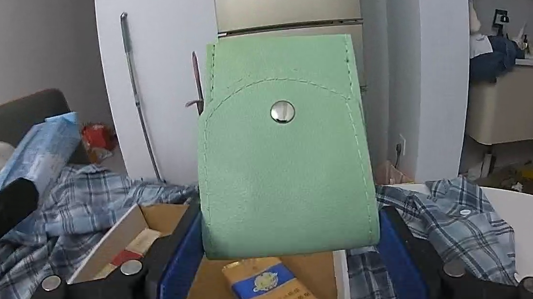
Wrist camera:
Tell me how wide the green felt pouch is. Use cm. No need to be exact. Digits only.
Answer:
7
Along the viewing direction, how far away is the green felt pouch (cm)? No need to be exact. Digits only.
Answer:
11
